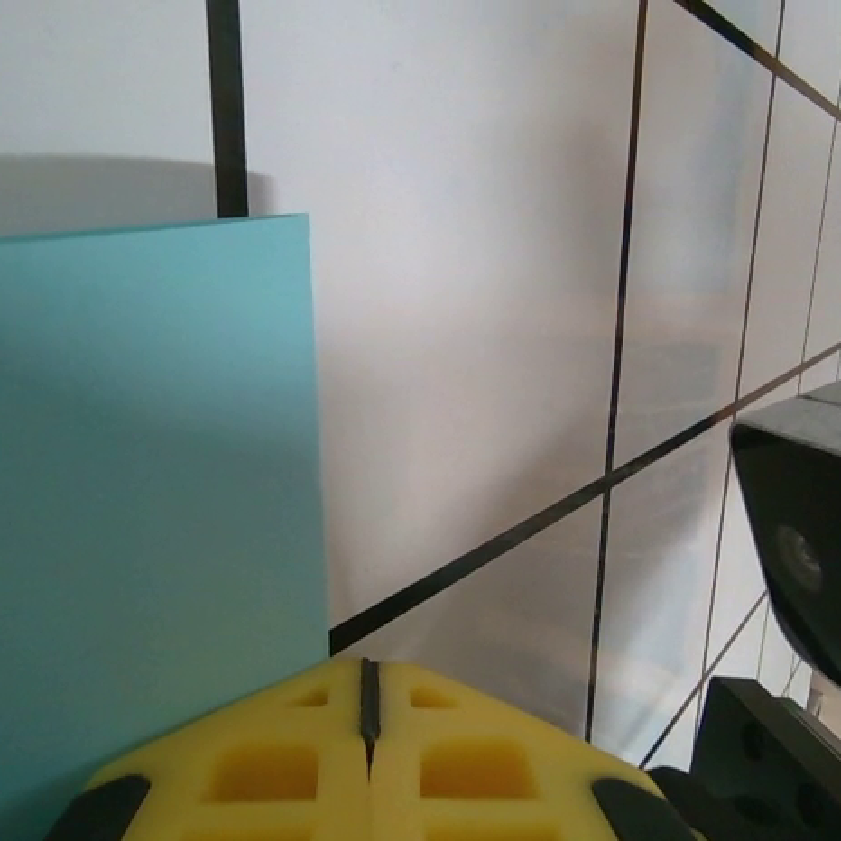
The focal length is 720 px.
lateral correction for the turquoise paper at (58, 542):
left
